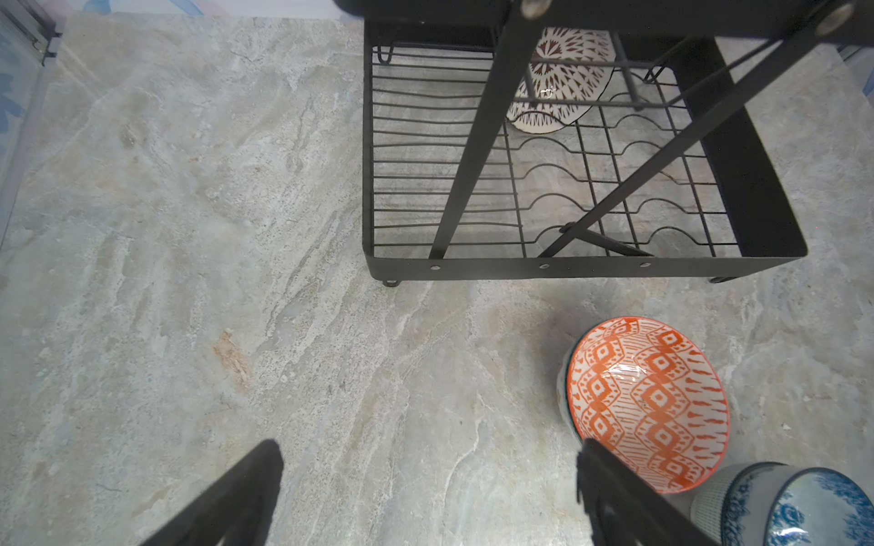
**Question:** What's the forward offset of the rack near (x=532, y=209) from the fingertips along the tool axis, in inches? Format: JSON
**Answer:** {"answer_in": 10.9}

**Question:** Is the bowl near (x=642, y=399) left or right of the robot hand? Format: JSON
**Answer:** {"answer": "right"}

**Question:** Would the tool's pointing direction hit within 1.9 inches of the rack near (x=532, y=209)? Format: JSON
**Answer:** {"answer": false}

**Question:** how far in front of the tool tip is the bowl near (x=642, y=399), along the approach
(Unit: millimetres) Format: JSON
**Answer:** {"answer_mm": 133}

